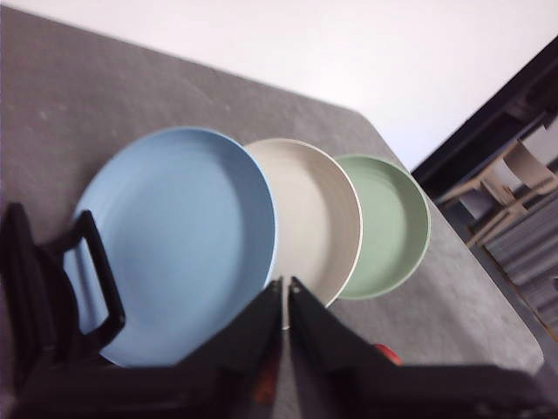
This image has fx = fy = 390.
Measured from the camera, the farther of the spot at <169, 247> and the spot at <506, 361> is the spot at <506, 361>.
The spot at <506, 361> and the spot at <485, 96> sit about 100.0 cm from each other.
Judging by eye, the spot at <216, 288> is 32.8 cm from the camera.
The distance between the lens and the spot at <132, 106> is 59.0 cm.
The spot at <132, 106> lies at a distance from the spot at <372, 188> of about 37.1 cm.
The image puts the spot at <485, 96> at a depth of 139.8 cm.
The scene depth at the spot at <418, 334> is 62.1 cm.
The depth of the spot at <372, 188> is 54.5 cm.
